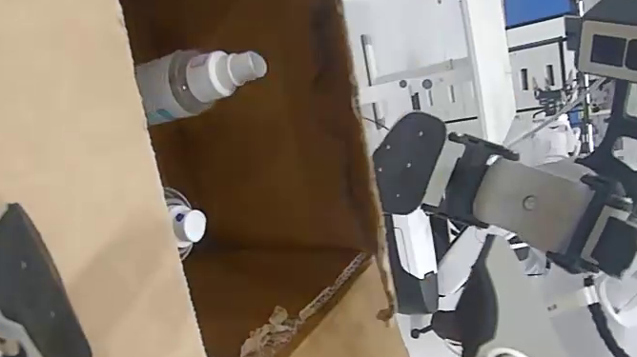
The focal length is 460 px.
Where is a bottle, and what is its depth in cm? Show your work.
Location: (177, 86)
Endpoints: (195, 51), (210, 106)
Apparent size = √((210 - 195)² + (106 - 51)²) = 57 px
Physical size ≈ 3.3 cm
Depth = focal length · physical size / apparent size = 460 · 3.3 / 57 = 26.6 cm
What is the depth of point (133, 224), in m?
0.157
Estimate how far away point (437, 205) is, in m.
0.264
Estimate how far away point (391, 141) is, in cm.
24.6
